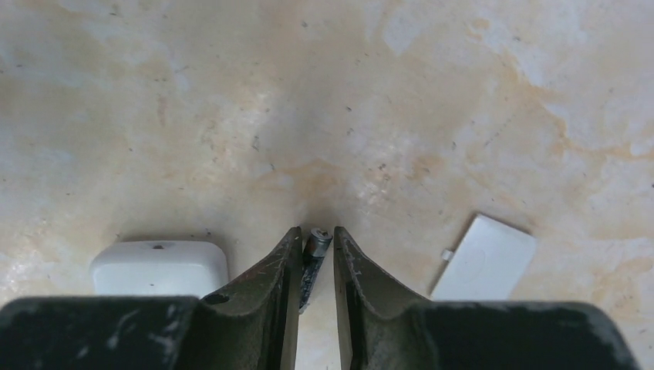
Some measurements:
Q: How far back from the lens is the spot at (238,166)?
(A) 248 mm
(B) 80 mm
(C) 141 mm
A: (C)
Q: Which is the more faraway one, the spot at (493,118) or the spot at (252,290)?
(A) the spot at (252,290)
(B) the spot at (493,118)
A: (B)
Q: What depth would a depth sensor at the camera report for the spot at (281,277)?
(A) 416 mm
(B) 192 mm
(C) 89 mm
(D) 899 mm
A: (C)
Q: Let me know the depth of the spot at (235,152).
(A) 139 mm
(B) 66 mm
A: (A)
